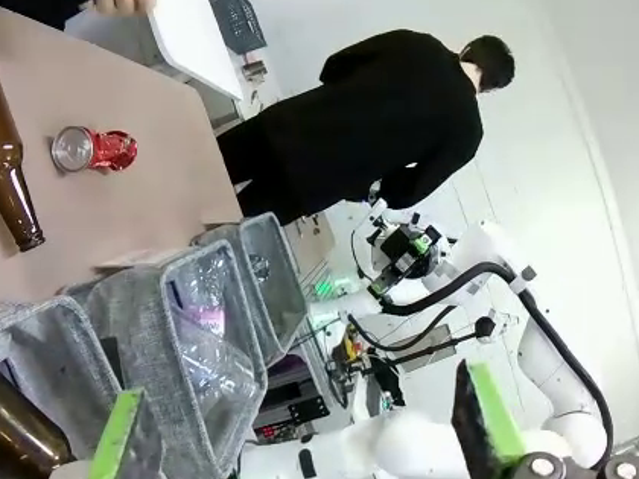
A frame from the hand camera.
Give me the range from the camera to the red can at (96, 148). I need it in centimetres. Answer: About 58.1 cm
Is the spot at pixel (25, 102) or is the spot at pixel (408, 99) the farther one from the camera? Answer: The spot at pixel (408, 99)
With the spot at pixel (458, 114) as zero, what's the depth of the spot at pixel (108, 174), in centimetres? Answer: About -78.8 cm
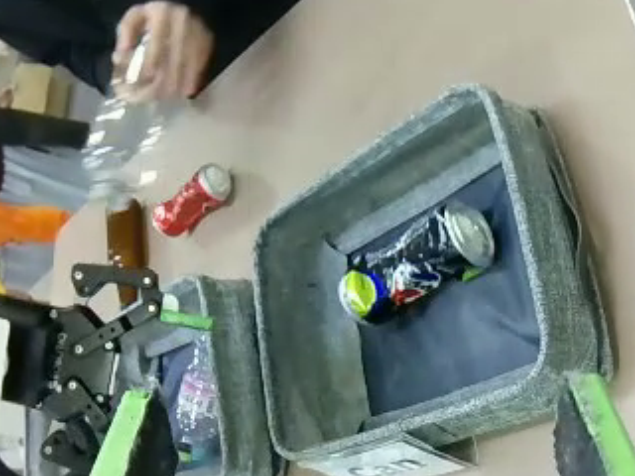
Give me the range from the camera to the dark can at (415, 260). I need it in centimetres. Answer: About 54.8 cm
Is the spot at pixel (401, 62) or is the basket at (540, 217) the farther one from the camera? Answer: The spot at pixel (401, 62)
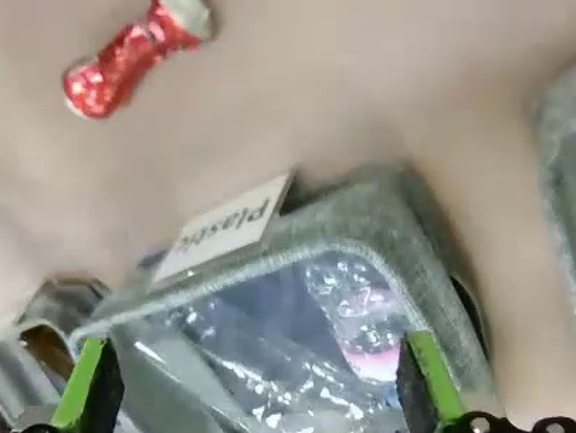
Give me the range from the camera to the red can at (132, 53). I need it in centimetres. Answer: About 32.4 cm
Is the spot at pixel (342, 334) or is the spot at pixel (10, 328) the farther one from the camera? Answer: The spot at pixel (10, 328)
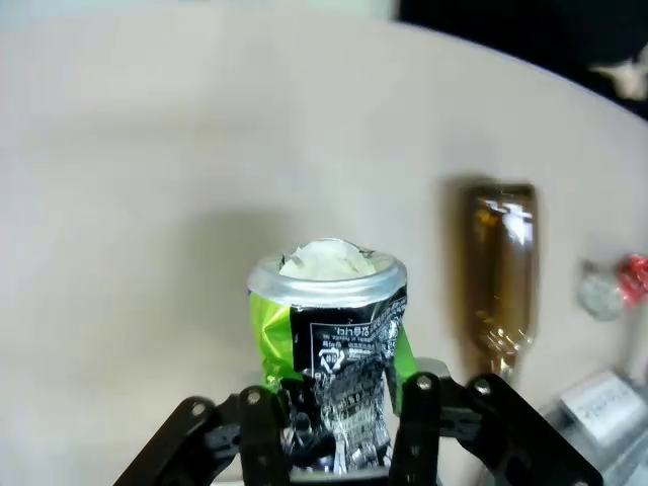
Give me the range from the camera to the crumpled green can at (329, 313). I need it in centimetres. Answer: About 10.8 cm
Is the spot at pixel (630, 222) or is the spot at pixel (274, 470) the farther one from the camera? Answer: The spot at pixel (630, 222)
